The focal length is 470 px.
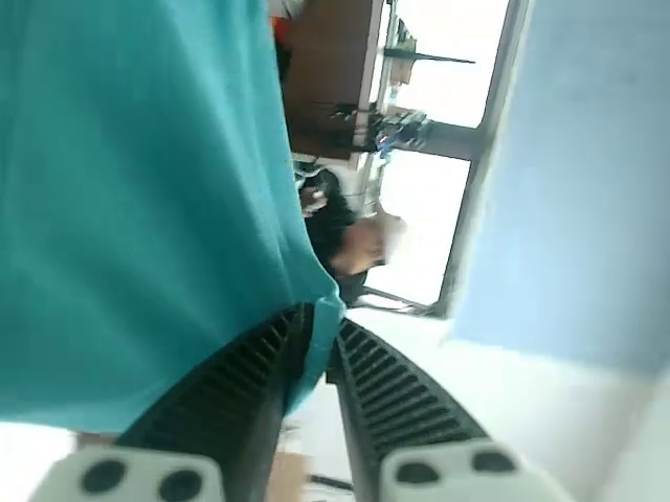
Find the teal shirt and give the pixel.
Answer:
(137,189)

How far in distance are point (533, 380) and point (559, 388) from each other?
121mm

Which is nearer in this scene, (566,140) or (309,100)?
(309,100)

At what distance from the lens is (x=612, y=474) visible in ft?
7.32

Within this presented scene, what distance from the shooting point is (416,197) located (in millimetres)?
2111

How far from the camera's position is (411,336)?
88.40 inches

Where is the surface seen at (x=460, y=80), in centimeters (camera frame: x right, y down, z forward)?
(48.1, -71.8, 198.1)

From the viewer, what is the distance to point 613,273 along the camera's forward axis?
199.3cm

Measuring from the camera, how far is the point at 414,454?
77 mm

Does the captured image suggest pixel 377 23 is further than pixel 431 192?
No

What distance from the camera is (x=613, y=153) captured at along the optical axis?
185.8 centimetres

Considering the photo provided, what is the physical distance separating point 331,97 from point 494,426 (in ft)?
6.12

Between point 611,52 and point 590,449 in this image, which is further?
point 590,449

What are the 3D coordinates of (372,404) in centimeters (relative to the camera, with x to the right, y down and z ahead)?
(0.5, 3.1, 9.6)

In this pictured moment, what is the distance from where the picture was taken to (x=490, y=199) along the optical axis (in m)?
2.00

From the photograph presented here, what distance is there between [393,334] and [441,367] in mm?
284

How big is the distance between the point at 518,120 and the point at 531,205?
35.1cm

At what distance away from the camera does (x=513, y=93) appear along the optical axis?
187.4 cm
